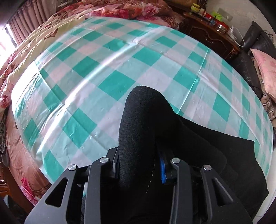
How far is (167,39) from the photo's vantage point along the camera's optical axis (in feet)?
0.881

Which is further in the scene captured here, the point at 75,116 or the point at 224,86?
the point at 224,86

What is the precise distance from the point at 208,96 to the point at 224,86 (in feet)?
0.291

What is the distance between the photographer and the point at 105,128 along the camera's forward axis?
0.549ft

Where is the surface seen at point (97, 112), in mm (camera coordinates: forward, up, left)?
(176, 4, 72)

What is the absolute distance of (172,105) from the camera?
19.0 centimetres

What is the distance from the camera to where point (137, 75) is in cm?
20.8

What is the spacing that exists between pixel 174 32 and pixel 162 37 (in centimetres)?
8.9

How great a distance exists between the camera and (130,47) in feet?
0.794

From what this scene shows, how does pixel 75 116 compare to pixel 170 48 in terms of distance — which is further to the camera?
pixel 170 48

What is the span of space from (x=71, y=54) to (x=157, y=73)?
253 millimetres

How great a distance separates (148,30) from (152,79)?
255 mm

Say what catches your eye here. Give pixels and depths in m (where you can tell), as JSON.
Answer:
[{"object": "pink pillow", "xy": [265, 69]}, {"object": "teal-and-white checked tablecloth", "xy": [103, 86], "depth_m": 0.195}, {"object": "floral quilt", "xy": [26, 60]}, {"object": "dark wooden nightstand", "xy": [212, 33]}]

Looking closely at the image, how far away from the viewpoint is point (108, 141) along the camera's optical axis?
0.160 m

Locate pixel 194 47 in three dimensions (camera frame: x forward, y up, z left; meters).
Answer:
(0.267, 0.220, -0.183)

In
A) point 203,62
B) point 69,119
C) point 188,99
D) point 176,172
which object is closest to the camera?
point 176,172

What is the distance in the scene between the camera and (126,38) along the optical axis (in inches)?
10.58

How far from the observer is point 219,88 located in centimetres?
21.4
